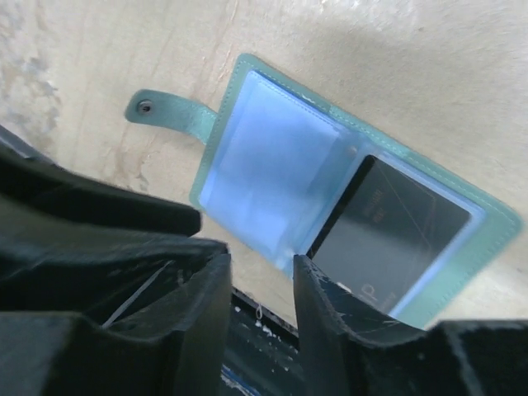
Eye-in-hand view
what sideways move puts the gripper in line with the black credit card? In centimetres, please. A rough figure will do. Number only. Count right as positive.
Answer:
7
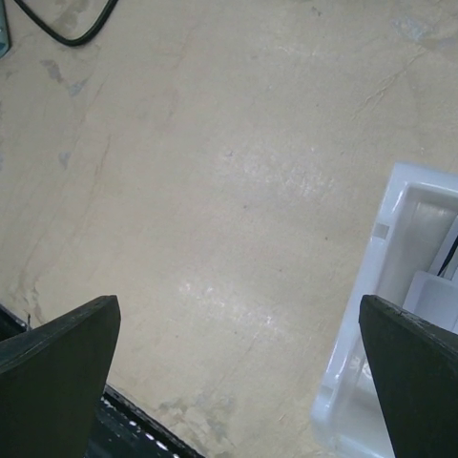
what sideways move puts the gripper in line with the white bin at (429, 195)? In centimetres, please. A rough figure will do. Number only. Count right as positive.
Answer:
10
